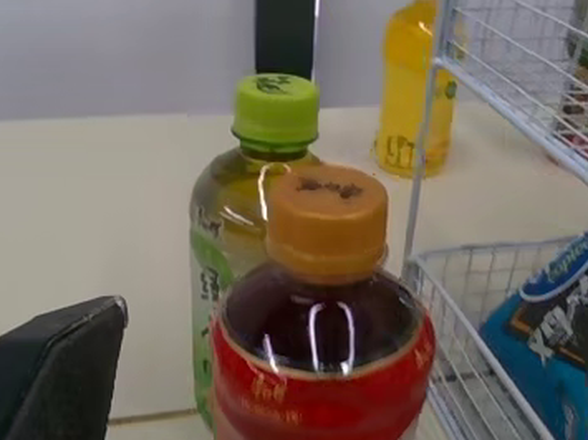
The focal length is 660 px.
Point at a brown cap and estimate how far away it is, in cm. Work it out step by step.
Position in the image: (328, 212)
Endpoints: (269, 224), (385, 224)
Size in pixels = 385 - 269 = 116 px
Physical size ≈ 2.9 cm
Depth = focal length × physical size / size in pixels = 660 × 2.9 / 116 = 16.5 cm
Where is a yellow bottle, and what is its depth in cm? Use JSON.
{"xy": [409, 32], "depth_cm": 48.1}
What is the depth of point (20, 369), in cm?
7.2
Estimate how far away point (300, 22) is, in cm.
76.0
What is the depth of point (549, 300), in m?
0.269
